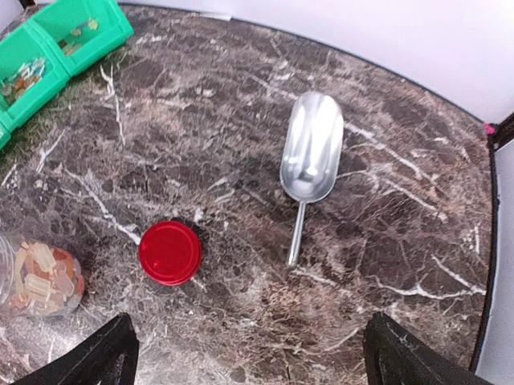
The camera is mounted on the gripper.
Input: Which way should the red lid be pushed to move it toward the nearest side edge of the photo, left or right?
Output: left
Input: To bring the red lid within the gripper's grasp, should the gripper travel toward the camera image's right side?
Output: no
